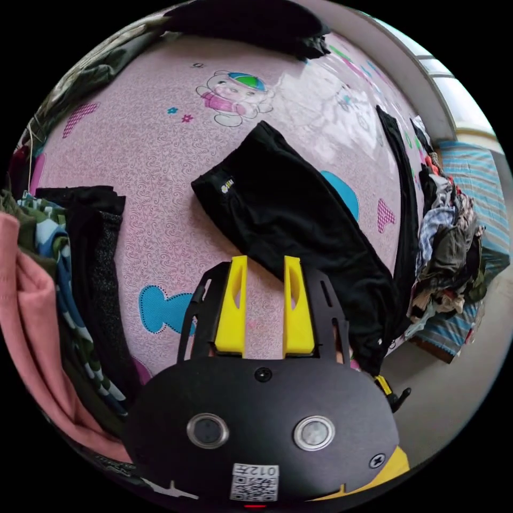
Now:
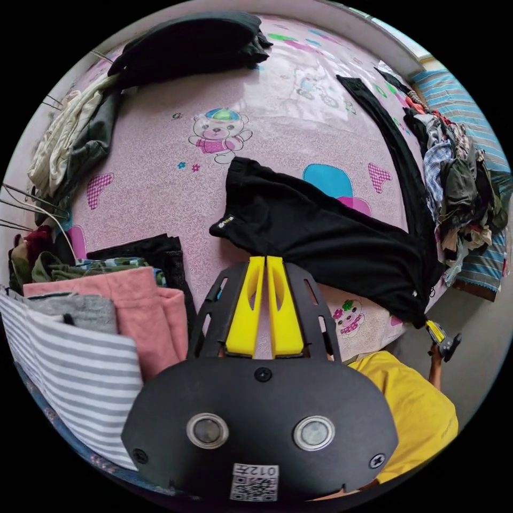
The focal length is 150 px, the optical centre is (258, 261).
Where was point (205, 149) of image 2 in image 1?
[209, 103]
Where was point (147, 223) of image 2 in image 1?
[100, 169]
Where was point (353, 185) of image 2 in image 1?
[360, 214]
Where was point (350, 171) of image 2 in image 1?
[362, 198]
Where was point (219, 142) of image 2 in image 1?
[229, 103]
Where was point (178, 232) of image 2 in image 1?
[128, 190]
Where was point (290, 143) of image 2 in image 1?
[311, 139]
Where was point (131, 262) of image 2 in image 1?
[45, 209]
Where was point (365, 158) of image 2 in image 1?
[378, 192]
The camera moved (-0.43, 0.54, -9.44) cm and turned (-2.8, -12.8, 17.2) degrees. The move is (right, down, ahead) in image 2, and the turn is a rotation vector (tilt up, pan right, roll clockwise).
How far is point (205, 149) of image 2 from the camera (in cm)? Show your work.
Same point in image 1: (209, 103)
Lens distortion: too large to triangulate
Depth by eye ≈ 25.7 cm
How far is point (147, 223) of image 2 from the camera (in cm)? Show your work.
Same point in image 1: (100, 169)
Lens distortion: too large to triangulate
Depth by eye ≈ 26.7 cm
